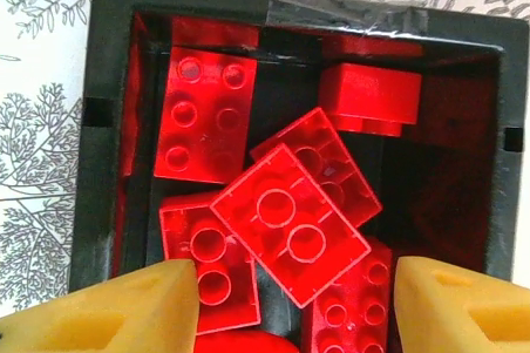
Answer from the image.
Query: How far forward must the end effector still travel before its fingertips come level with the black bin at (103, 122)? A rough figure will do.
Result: About 0.03 meters.
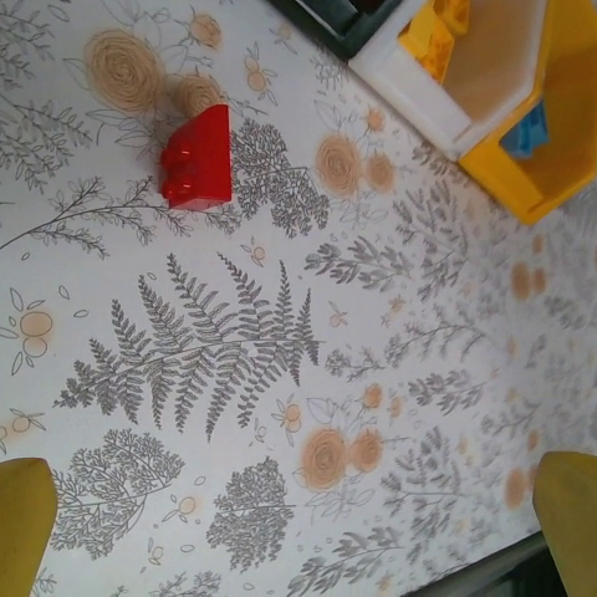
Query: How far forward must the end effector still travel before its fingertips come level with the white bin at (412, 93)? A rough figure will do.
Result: About 0.28 meters.
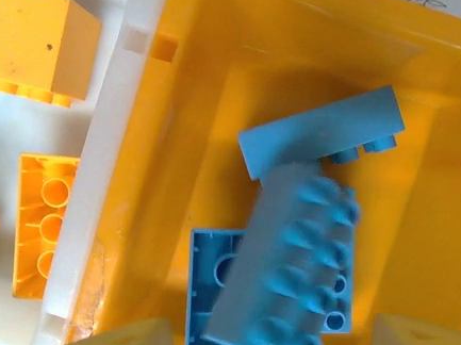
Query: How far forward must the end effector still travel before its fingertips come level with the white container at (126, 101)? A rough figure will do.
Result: About 0.05 meters.
